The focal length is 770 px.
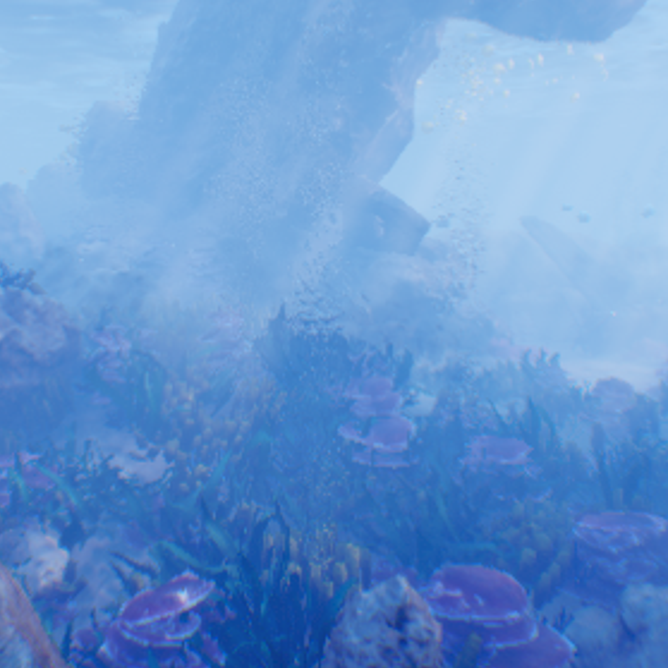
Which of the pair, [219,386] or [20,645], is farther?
[219,386]

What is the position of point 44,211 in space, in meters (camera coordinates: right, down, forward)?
(-12.23, -5.20, 31.05)

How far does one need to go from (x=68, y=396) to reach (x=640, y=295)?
25.5m

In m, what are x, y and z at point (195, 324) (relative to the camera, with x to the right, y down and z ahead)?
(-2.90, -0.30, 15.89)

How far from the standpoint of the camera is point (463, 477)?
451 inches

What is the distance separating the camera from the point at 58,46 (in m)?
35.9

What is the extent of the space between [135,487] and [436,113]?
59621mm

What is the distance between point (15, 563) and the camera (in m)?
8.73

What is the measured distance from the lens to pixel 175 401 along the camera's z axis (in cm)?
1183

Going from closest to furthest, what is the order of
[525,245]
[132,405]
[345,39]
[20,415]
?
[20,415]
[132,405]
[345,39]
[525,245]

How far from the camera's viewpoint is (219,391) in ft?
42.2

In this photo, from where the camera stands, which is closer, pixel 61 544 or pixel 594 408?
pixel 61 544

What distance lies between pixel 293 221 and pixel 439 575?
50.1 feet

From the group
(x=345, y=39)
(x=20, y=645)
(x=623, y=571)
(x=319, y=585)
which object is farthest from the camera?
(x=345, y=39)

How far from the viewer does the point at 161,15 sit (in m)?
30.3

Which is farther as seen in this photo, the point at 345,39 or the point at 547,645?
the point at 345,39

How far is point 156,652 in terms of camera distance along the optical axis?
25.0 feet

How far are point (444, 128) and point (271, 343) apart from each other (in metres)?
67.1

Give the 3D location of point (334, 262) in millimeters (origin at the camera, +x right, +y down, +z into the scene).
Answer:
(-58, -2258, 22636)

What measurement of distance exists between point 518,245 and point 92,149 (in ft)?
63.7

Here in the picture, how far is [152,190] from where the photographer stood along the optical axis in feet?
86.0

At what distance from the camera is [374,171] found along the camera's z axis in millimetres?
26272

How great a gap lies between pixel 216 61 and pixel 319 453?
51.1 ft
